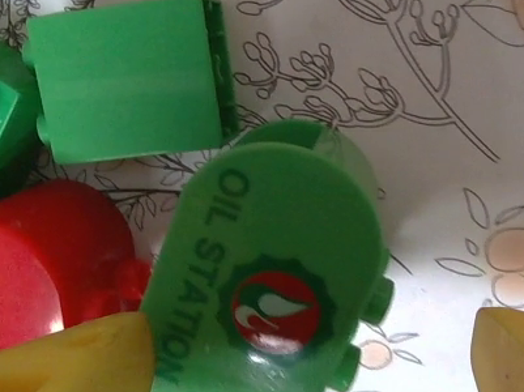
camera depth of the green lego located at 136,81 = 10.3 centimetres
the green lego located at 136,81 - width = 3.9 centimetres
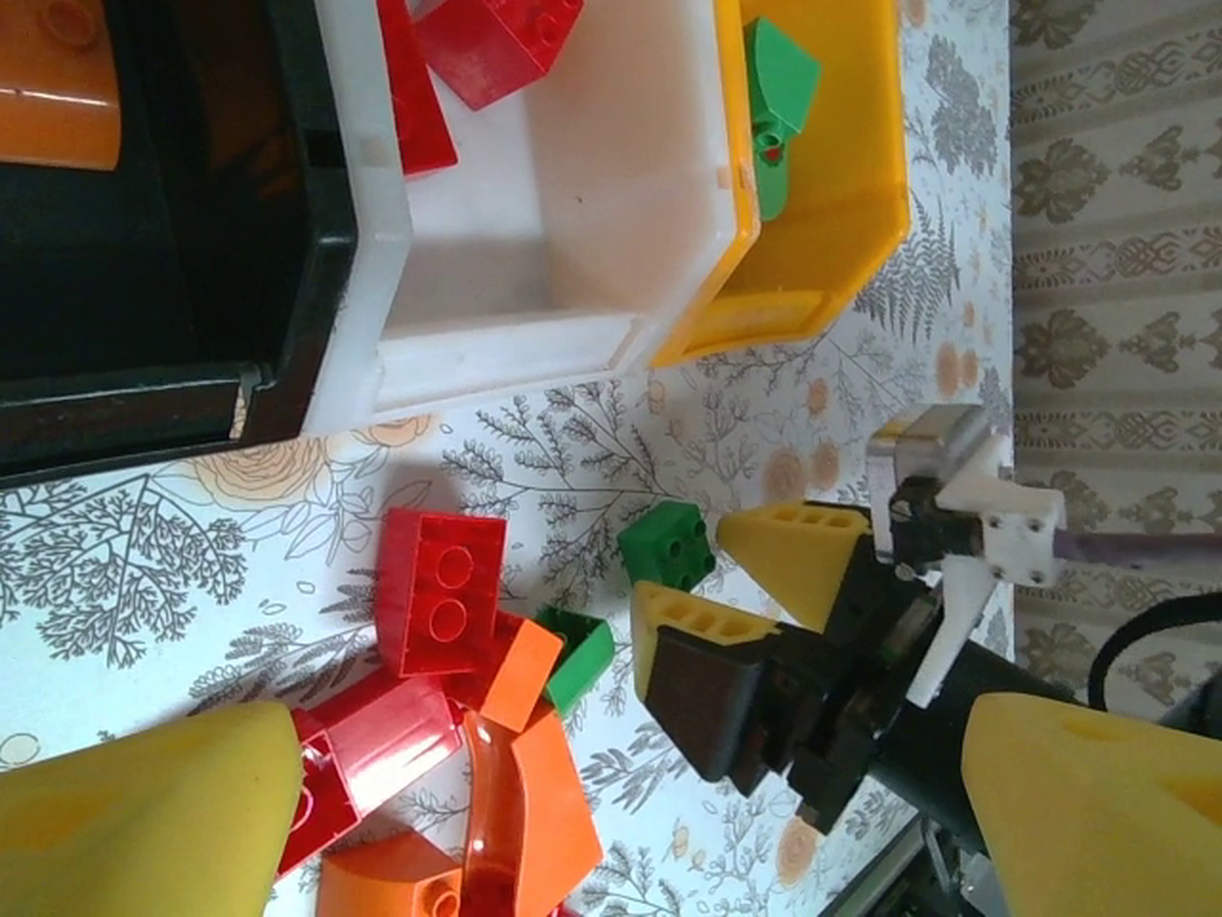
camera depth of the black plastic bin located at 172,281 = 18.6 centimetres
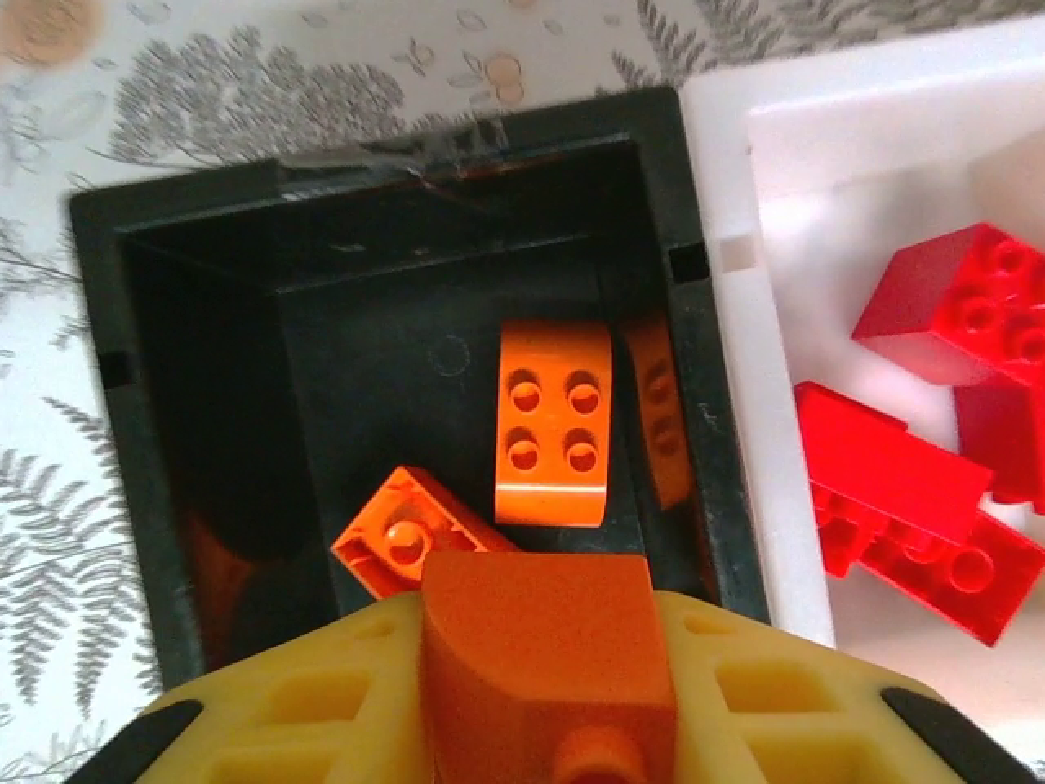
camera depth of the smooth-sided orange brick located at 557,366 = 17.7 centimetres
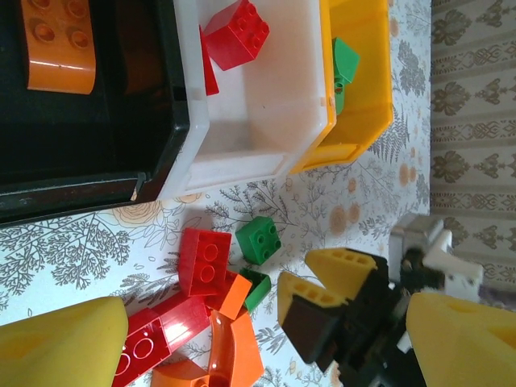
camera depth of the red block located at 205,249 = 23.4 centimetres
